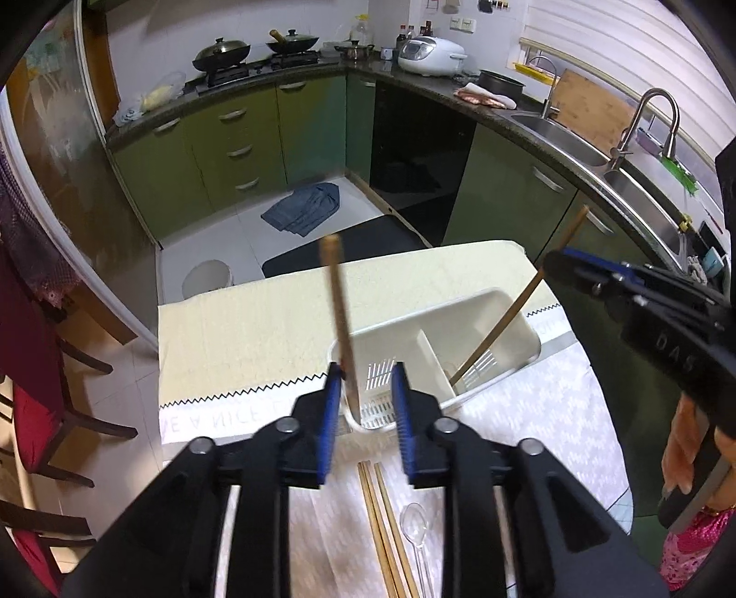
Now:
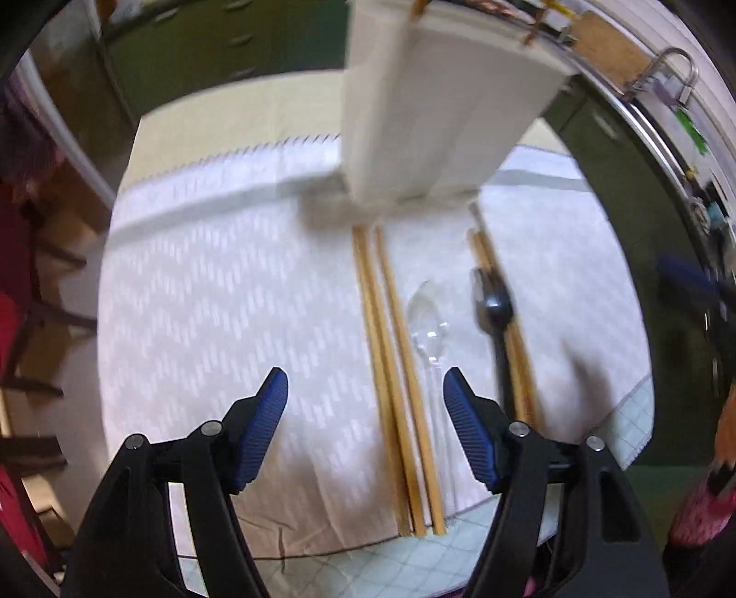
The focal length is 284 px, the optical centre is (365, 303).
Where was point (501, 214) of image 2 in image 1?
[479, 421]
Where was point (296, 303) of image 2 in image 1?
[324, 518]
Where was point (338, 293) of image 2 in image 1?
[352, 511]
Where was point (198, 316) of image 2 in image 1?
hidden
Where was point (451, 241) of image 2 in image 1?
hidden
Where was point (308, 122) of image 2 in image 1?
[312, 352]
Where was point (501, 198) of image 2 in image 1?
[481, 403]
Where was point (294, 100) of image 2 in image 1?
[297, 318]
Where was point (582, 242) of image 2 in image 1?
[559, 410]
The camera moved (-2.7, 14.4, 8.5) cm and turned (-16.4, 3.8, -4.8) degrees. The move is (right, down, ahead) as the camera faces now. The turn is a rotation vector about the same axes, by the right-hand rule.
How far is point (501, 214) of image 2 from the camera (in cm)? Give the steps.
Match in image 1: (479, 421)
Lens distortion: too large to triangulate
Estimated depth ≈ 24.1 cm
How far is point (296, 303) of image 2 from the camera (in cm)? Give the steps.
Match in image 1: (324, 518)
Lens distortion: too large to triangulate
Estimated depth ≈ 19.1 cm
